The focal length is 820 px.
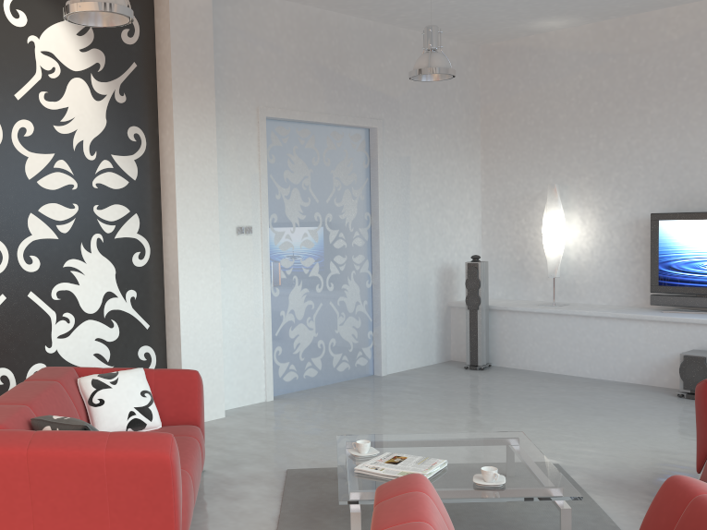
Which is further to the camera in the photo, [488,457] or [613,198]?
[613,198]

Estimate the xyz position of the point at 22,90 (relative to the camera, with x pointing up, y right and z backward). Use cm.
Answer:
(118, -224, -549)

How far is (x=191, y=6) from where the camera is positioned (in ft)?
20.5

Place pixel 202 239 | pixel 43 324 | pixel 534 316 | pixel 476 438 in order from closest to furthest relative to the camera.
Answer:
pixel 476 438, pixel 43 324, pixel 202 239, pixel 534 316

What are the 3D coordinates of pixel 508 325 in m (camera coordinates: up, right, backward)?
(-0.63, 1.61, -8.56)

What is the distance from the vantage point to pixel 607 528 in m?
4.07

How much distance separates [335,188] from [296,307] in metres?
1.22

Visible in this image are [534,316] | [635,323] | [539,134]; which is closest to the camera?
[635,323]

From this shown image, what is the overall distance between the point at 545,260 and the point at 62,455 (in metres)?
6.59

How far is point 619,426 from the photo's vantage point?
6110 mm

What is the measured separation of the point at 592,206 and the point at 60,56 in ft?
17.6

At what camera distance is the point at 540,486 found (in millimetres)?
3851

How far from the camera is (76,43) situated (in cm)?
577

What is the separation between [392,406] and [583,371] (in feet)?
7.32

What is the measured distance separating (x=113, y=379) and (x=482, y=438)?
84.3 inches

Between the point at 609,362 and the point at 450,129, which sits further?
the point at 450,129

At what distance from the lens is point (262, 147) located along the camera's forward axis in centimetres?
702

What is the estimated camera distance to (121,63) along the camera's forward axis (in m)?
6.04

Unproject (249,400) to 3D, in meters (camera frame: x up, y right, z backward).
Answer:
(-1.16, -0.90, -6.99)

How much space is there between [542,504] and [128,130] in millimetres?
3915

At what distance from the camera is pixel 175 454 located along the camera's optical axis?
3324 mm

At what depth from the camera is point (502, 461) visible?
426cm

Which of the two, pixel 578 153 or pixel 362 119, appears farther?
pixel 578 153
